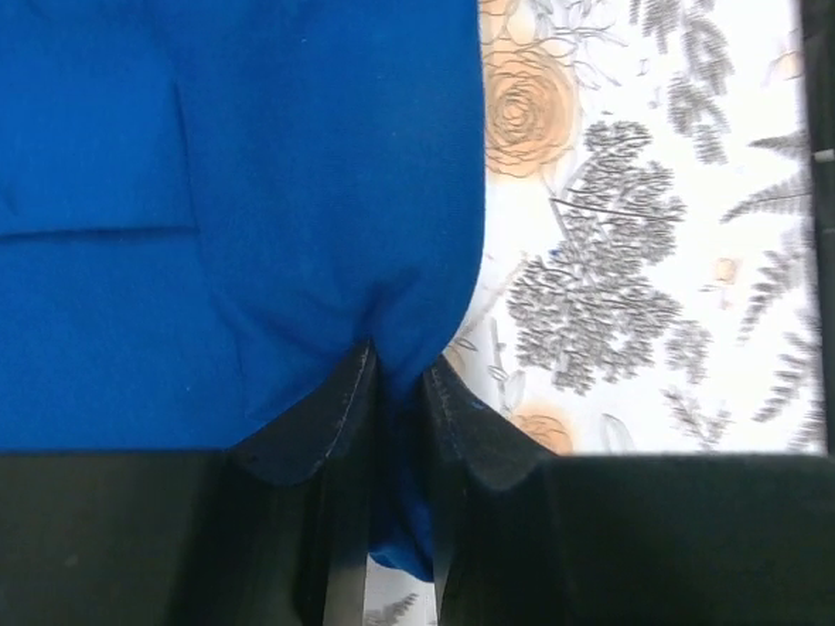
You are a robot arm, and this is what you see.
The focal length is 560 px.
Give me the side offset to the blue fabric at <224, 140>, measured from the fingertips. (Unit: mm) 42 to the left
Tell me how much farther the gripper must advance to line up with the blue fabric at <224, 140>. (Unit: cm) 3.1
